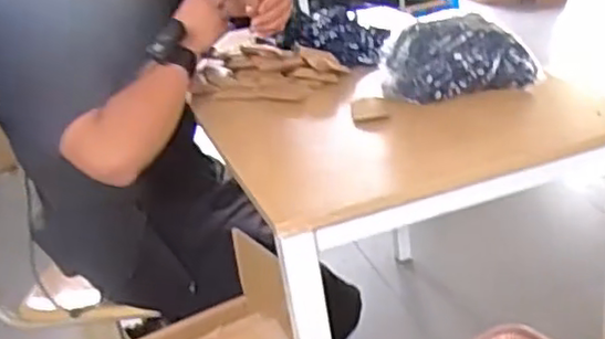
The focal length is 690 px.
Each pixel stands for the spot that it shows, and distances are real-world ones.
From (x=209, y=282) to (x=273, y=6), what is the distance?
0.53m

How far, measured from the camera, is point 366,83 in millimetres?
1331

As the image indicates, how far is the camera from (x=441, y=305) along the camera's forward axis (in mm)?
1980

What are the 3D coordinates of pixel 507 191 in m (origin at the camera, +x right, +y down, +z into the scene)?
(0.286, 0.031, 0.940)

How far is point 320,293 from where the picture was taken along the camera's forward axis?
88.8 centimetres

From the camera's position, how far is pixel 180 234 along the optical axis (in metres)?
1.33

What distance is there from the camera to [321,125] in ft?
4.35

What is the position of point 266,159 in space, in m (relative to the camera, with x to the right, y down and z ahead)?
(-0.059, -0.017, 1.309)

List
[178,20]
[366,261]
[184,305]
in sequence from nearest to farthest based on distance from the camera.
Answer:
1. [178,20]
2. [184,305]
3. [366,261]

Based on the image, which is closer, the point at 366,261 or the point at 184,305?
the point at 184,305

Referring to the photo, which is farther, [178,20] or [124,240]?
[124,240]

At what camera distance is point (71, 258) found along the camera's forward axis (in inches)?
58.69

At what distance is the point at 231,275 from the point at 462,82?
574 millimetres

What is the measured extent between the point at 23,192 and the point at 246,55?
19.66 inches

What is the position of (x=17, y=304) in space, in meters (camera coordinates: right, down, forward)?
(-0.532, 0.264, 1.499)

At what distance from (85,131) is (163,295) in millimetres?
395

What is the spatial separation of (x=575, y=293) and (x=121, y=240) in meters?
1.35

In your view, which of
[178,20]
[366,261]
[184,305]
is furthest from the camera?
[366,261]

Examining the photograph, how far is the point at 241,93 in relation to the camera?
4.126 feet

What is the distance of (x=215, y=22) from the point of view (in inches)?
47.11

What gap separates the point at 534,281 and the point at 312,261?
1390 millimetres

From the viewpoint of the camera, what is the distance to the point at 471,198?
92.8cm
